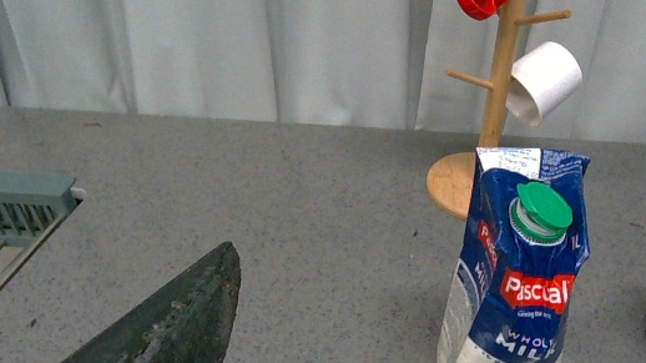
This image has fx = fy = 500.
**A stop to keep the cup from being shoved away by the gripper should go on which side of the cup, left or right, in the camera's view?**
right

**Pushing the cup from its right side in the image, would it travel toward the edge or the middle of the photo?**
the middle

